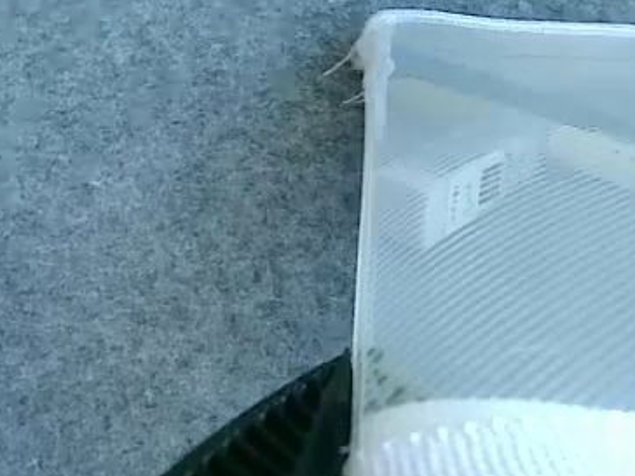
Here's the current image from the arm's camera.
Estimate the true distance between pixel x=112, y=436 and pixel x=229, y=140. Answer in cm. Leave out the unit.

10.6

Report the depth value at pixel x=112, y=436. Answer in cm. Leave out the unit.

25.8

What distance separates pixel x=250, y=318 from the camera, in cm? Leave out the unit.

26.6

For this image, is pixel x=175, y=314 less than 10 cm away from the camera? (yes/no)

No

